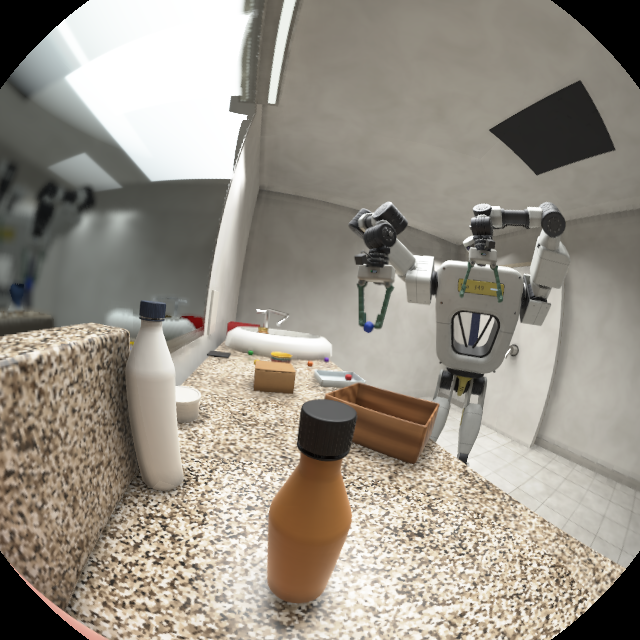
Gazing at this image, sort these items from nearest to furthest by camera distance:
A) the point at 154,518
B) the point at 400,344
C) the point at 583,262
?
the point at 154,518 < the point at 583,262 < the point at 400,344

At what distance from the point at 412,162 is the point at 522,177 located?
3.663 ft

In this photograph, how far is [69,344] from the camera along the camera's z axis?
12.6 centimetres

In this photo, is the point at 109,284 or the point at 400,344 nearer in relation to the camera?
the point at 109,284

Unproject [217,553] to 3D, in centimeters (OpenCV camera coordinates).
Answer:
(-11.2, 25.6, 15.2)

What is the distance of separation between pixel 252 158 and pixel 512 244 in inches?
133.93

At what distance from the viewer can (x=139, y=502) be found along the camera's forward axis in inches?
7.06

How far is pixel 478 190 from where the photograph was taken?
1.872 metres

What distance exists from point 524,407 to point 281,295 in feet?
10.849

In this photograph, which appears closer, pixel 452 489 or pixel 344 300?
pixel 452 489

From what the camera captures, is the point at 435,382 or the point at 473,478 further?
the point at 435,382

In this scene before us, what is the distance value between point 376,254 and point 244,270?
2502 millimetres

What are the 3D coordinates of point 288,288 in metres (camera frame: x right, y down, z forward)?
(-0.398, -0.398, 2.970)

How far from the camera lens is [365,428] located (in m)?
0.456

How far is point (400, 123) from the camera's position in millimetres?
1308

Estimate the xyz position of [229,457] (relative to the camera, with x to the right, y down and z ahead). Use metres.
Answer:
(-0.160, 0.242, 0.350)

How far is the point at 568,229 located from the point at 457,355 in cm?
267.0

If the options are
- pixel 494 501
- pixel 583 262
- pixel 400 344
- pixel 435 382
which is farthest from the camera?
pixel 435 382

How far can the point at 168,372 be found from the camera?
0.237m

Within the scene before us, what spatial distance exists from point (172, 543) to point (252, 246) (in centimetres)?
300.7

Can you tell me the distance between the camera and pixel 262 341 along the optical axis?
1.222 metres

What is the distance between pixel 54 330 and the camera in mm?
137

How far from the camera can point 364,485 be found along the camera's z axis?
324 mm
